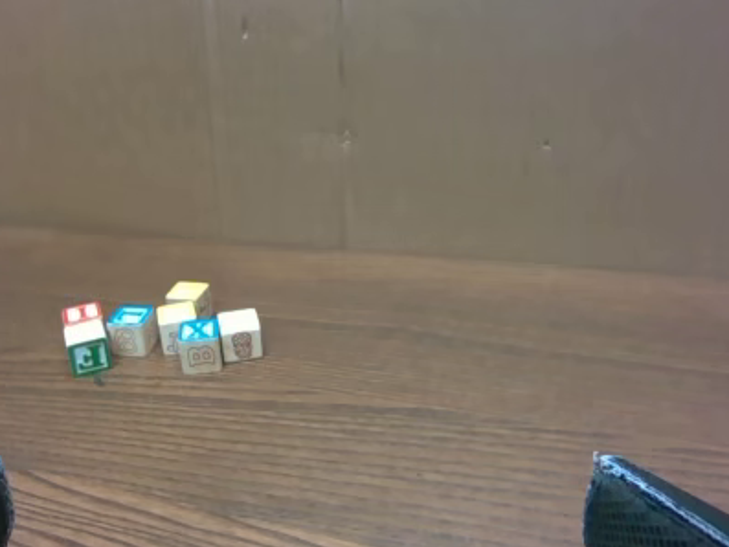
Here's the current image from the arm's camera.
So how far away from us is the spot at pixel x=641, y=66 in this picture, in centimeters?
The depth is 53.6 centimeters.

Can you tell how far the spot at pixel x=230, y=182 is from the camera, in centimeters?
About 66.3 centimeters.

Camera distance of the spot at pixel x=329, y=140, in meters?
I'd estimate 0.619 meters.

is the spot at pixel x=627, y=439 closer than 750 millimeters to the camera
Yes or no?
Yes.

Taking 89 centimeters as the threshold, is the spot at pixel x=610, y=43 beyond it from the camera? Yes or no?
No.

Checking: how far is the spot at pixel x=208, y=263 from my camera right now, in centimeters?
About 63.3 centimeters from the camera.

